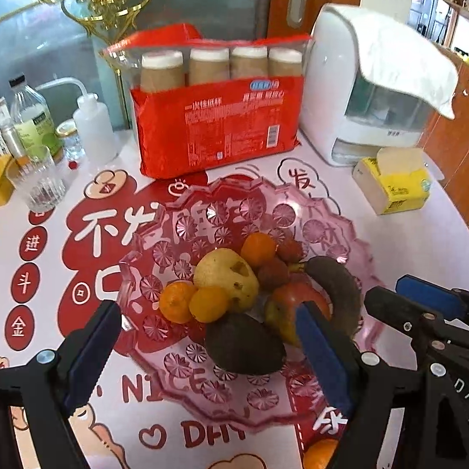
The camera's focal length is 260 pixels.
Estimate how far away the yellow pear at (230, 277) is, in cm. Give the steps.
Physical size ≈ 6.8 cm
Endpoints: (200, 261), (258, 292)
Size in pixels = √((258 − 200)² + (292 − 261)²) = 66 px
Distance from the camera = focal length × physical size / size in pixels = 260 × 6.8 / 66 = 26.8 cm
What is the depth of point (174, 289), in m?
0.243
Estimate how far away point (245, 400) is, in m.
0.193
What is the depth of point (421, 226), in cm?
36.7
